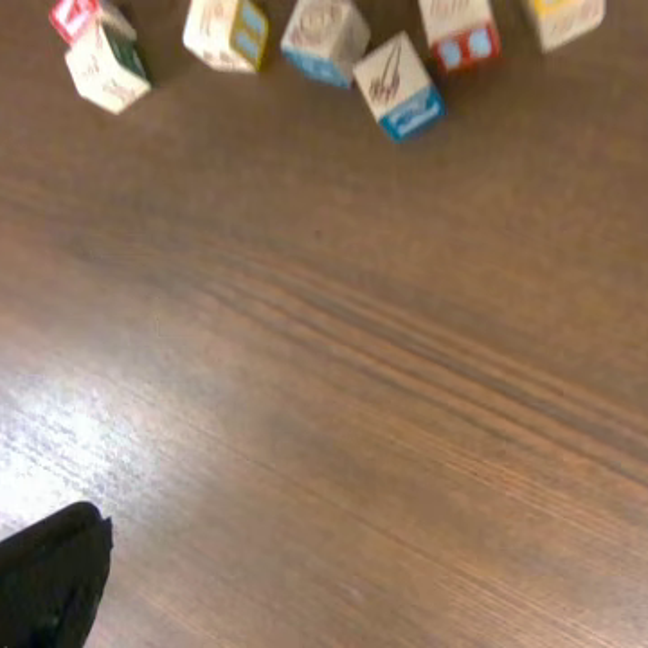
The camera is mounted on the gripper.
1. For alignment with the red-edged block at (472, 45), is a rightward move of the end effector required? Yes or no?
yes
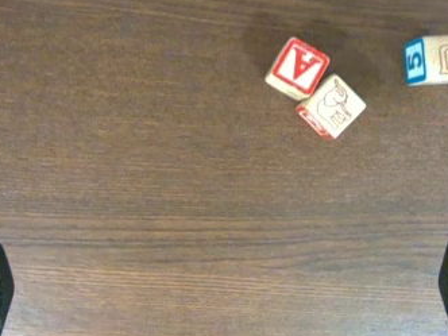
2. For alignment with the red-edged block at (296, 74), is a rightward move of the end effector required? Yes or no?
yes
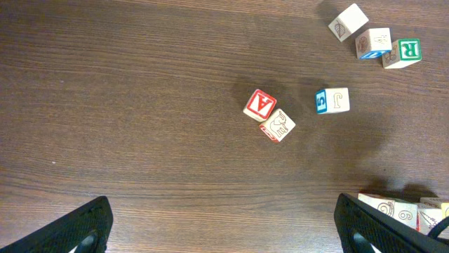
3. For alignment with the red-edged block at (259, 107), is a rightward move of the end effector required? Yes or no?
yes
